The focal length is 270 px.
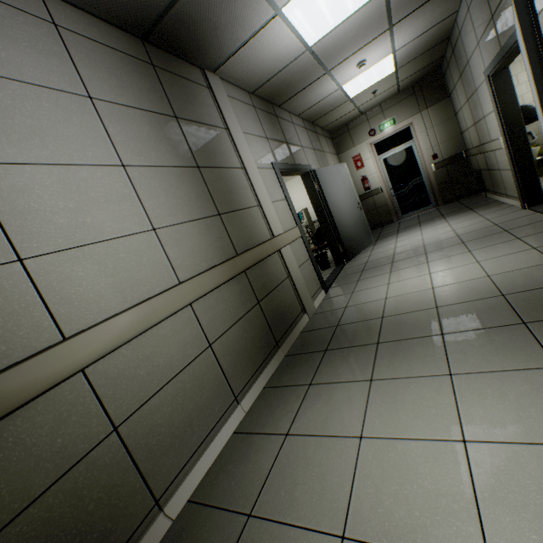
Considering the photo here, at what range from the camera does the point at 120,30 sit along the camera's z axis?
2283mm

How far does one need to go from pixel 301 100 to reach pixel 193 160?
11.8 ft

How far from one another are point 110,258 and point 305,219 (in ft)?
27.6

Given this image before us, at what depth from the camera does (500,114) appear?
4051 mm

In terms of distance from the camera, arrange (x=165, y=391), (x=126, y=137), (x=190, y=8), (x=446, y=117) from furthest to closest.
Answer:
(x=446, y=117) > (x=190, y=8) > (x=126, y=137) > (x=165, y=391)

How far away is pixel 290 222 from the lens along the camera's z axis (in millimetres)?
4047

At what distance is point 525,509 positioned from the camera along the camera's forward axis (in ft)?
3.21

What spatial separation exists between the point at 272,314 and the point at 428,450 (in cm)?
186

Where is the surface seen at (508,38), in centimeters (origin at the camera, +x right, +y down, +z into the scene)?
(266, -262, 305)

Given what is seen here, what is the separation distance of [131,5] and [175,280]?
7.11 ft

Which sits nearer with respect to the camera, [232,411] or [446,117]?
[232,411]

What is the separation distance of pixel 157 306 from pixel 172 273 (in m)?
0.32

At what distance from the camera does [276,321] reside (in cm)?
299

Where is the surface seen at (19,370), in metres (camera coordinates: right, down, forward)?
(-1.08, 0.42, 1.16)

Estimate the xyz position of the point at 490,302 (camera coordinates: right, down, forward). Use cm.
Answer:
(184, 26, 228)

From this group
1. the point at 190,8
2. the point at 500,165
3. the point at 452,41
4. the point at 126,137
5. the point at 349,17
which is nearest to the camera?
the point at 126,137

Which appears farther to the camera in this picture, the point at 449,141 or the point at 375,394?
the point at 449,141

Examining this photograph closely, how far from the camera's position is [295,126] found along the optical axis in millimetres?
5594

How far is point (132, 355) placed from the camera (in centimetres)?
162

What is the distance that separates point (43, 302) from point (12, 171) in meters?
0.69

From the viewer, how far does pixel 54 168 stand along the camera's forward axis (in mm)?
1554

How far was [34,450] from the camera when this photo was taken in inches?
46.1

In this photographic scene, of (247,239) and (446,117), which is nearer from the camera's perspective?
(247,239)
